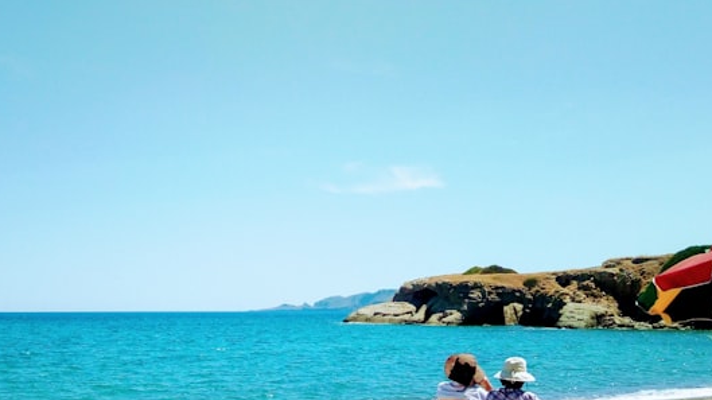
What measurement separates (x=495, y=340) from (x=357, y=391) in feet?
113

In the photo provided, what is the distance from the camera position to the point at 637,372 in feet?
101

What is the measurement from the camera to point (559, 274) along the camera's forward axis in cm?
7931

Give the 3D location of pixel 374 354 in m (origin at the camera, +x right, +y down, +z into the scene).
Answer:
(0.94, 8.53, 40.45)

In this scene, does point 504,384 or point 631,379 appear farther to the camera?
point 631,379

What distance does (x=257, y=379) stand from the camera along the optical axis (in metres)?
27.9

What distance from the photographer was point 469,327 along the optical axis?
3044 inches

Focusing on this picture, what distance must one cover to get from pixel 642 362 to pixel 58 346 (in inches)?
1405

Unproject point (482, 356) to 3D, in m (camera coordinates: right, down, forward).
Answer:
(7.11, 8.96, 42.70)

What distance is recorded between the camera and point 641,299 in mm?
9645

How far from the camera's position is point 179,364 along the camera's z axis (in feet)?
112

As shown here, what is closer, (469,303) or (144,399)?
(144,399)

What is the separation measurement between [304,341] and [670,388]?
1432 inches

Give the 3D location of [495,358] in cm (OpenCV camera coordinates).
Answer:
(735, 851, 3993)

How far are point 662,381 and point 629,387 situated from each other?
2.78 metres

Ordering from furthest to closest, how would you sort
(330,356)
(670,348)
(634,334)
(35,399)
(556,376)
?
(634,334)
(670,348)
(330,356)
(556,376)
(35,399)

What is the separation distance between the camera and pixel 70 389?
903 inches

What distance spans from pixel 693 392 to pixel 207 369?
18603 mm

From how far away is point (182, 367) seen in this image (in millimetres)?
32599

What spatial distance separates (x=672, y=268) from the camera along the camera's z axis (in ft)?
32.2

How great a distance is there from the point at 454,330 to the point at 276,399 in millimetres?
52211

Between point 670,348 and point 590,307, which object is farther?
point 590,307

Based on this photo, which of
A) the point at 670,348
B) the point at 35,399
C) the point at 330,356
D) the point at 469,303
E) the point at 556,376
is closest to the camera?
the point at 35,399
